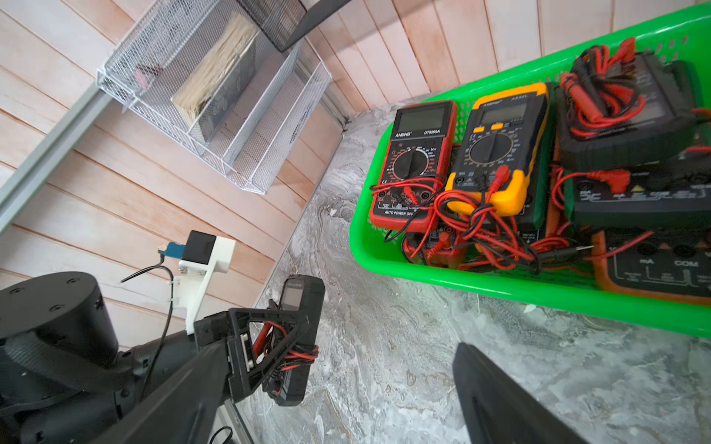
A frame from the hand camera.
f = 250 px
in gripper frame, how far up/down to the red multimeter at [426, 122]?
up by 0.045 metres
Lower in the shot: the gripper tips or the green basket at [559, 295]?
the gripper tips
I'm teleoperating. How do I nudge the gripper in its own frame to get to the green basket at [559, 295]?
right by 0.162 metres, down by 0.042 metres, forward by 0.081 metres
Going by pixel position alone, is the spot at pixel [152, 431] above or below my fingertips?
below
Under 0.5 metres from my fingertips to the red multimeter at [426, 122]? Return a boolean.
true
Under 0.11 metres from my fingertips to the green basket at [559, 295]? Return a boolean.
false
